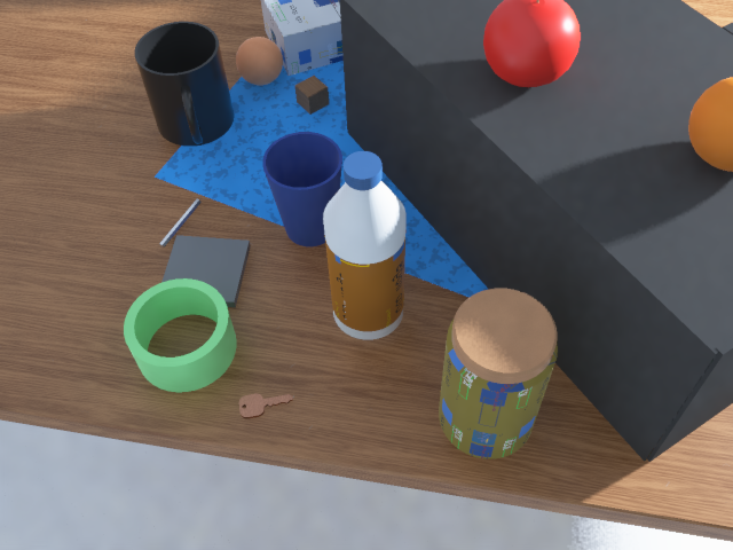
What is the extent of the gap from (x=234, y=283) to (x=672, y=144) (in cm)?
42.5

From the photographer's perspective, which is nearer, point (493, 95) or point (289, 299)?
point (493, 95)

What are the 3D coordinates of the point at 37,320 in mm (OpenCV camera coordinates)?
(-326, 45, 781)

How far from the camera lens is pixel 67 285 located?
2.640ft

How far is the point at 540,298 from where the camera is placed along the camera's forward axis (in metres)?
0.707

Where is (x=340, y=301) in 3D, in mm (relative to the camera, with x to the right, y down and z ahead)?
(-24, 25, 723)

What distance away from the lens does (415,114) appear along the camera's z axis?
0.751m

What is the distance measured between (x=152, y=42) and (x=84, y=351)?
0.358 meters

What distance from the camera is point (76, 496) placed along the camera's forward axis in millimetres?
1634

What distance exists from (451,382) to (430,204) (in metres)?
0.255

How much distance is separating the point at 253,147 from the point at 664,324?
1.714 feet

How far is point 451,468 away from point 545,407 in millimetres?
105

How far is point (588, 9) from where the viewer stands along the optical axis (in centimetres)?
75.1

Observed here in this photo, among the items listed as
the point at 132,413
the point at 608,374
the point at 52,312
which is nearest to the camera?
the point at 608,374

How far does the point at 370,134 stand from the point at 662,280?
39.8 cm

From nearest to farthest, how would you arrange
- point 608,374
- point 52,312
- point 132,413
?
point 608,374 → point 132,413 → point 52,312

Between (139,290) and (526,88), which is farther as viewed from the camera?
(139,290)

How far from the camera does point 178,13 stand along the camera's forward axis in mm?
1065

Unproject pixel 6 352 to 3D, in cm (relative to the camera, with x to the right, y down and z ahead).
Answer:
(-34.7, 7.4, 76.0)

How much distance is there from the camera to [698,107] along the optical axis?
1.984 ft

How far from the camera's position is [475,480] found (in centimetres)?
67.5

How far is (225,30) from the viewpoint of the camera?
1.041 meters
